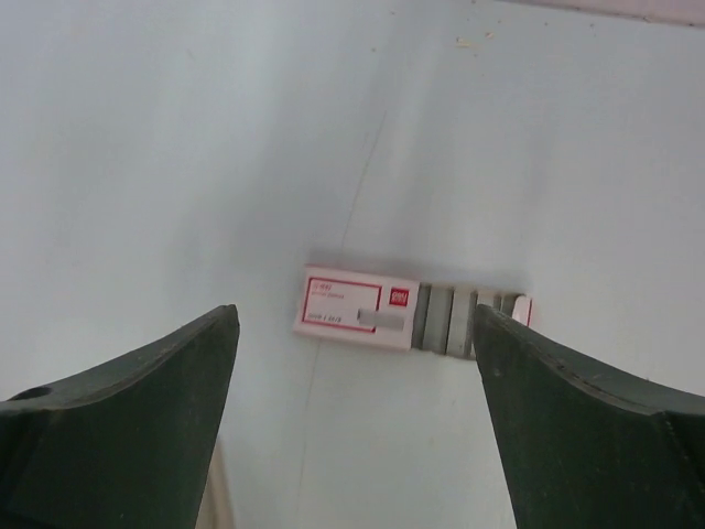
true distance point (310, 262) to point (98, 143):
0.17 m
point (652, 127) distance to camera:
0.25 m
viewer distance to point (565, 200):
0.25 m
